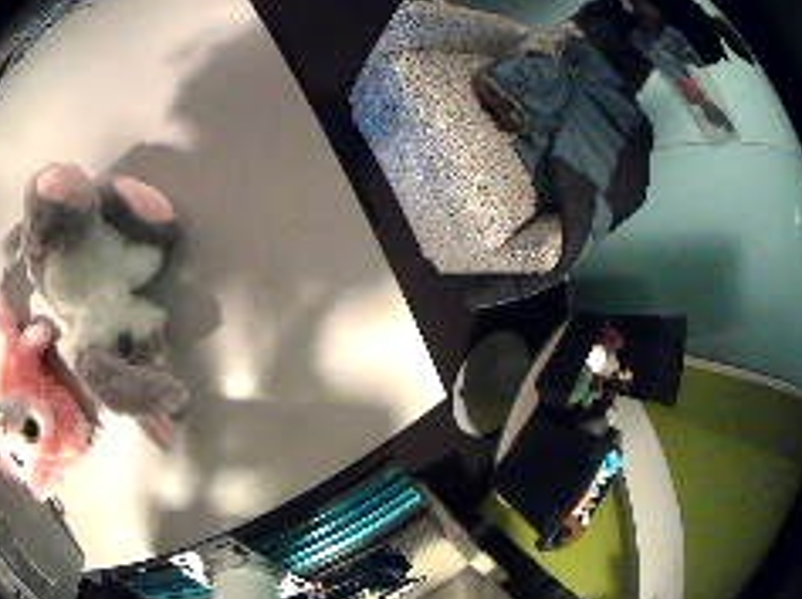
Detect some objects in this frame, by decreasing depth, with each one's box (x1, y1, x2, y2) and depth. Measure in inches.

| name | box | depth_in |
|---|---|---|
| speckled armchair | [352, 0, 562, 274] | 24.8 |
| black box | [494, 409, 616, 548] | 22.4 |

